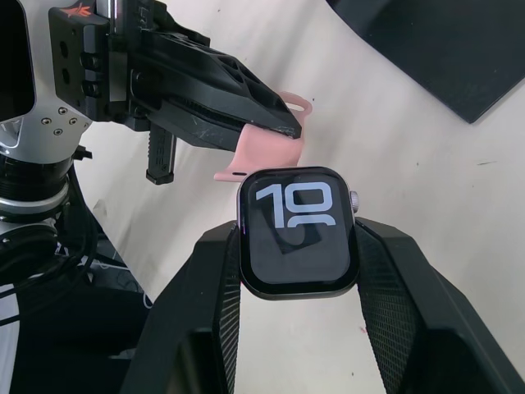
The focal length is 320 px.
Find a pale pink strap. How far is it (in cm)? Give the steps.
Pixel: (263, 148)
Opposite edges: (243, 129), (297, 162)
Apparent size = sqrt((297 - 243)^2 + (162 - 129)^2) = 63 px
Real size: about 2.1 cm
Distance from the camera = focal length * real size / apparent size = 320 * 2.1 / 63 = 10.7 cm
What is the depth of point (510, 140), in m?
0.15
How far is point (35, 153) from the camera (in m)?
0.21
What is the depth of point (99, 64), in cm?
11.9
